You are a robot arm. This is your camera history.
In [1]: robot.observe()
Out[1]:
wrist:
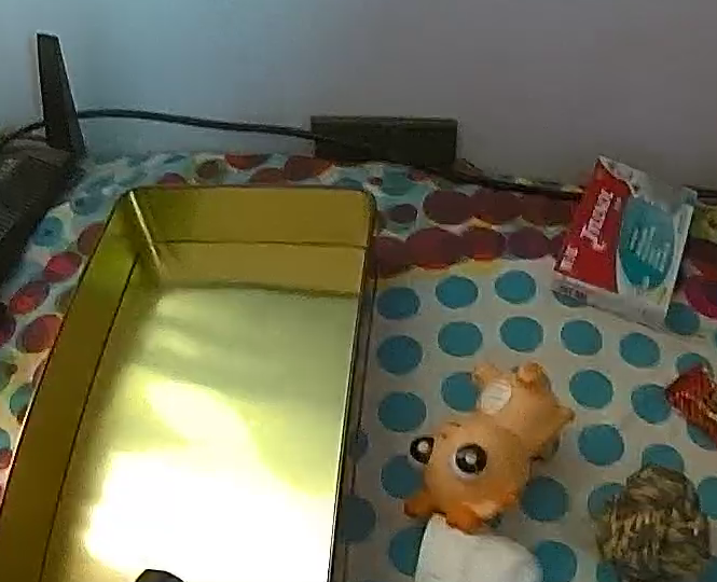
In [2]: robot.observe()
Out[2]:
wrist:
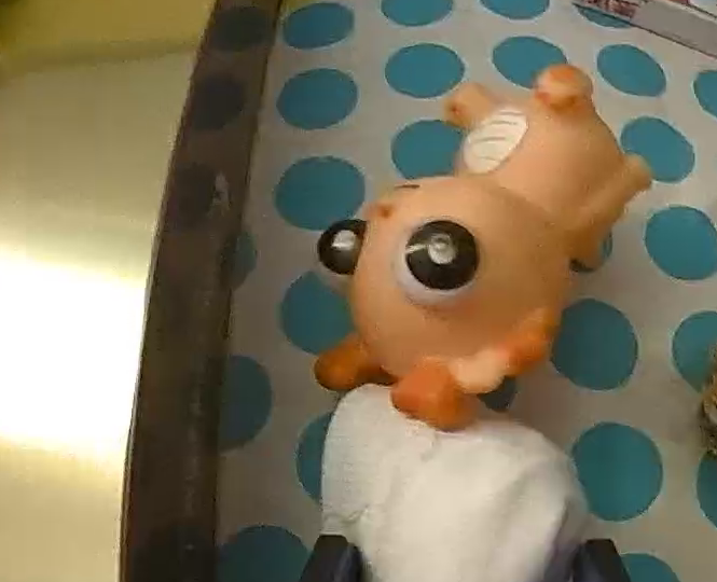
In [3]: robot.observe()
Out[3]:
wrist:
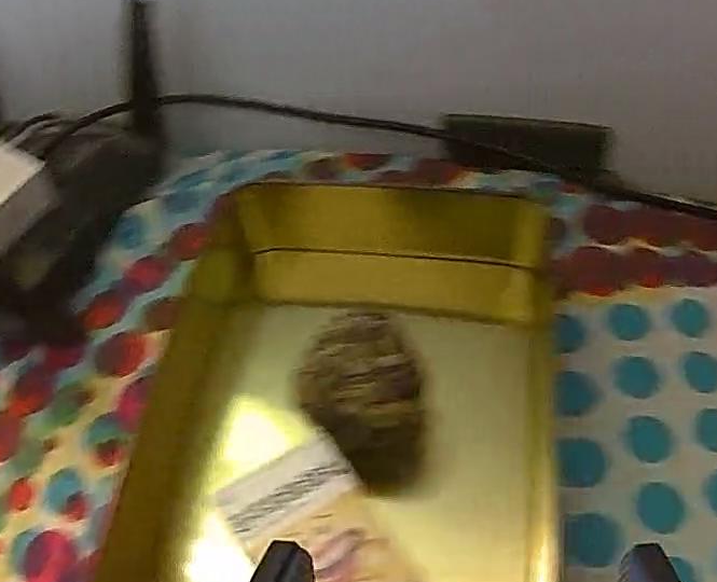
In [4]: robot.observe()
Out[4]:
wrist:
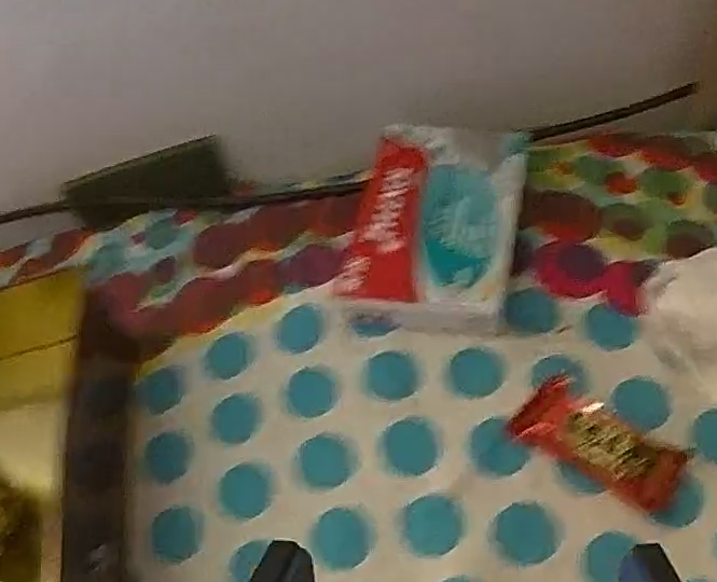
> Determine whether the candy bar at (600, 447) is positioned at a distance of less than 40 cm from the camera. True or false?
True
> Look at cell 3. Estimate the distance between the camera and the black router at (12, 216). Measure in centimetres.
About 32.3 cm
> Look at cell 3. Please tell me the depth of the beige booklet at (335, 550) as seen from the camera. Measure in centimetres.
About 21.5 cm
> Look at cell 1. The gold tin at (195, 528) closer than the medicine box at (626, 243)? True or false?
True
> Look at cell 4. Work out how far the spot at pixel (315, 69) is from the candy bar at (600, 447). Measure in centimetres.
About 22.5 cm
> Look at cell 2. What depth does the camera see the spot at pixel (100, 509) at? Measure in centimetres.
About 14.6 cm
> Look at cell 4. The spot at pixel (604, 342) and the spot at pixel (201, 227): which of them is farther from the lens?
The spot at pixel (201, 227)
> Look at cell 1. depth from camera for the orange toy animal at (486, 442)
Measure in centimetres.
About 26.6 cm
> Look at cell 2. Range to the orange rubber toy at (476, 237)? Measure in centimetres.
About 11.8 cm
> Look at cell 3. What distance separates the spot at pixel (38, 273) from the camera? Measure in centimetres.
About 32.4 cm
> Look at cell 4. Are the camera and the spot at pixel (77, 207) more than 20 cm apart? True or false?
True
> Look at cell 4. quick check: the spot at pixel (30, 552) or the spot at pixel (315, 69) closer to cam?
The spot at pixel (30, 552)
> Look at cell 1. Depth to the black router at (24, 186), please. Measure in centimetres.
About 41.9 cm
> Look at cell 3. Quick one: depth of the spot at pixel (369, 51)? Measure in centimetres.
About 36.7 cm
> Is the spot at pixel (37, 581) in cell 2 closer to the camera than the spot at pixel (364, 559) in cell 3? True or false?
True
